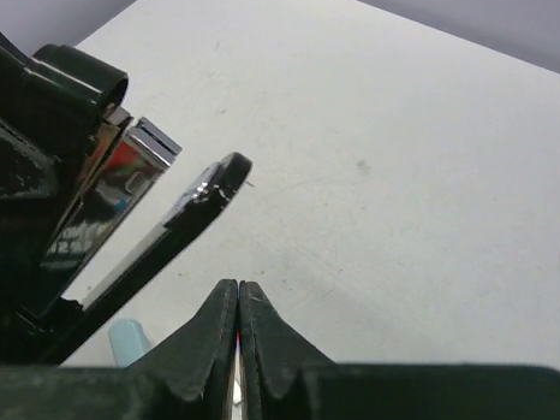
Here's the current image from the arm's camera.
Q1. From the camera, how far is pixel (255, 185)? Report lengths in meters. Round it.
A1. 0.54

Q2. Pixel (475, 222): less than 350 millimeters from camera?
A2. nope

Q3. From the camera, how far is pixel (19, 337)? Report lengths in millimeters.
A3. 174

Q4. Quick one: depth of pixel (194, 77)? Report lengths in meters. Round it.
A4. 0.65

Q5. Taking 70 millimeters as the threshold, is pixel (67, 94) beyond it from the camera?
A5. yep

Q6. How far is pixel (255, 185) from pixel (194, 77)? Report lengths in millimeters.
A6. 210

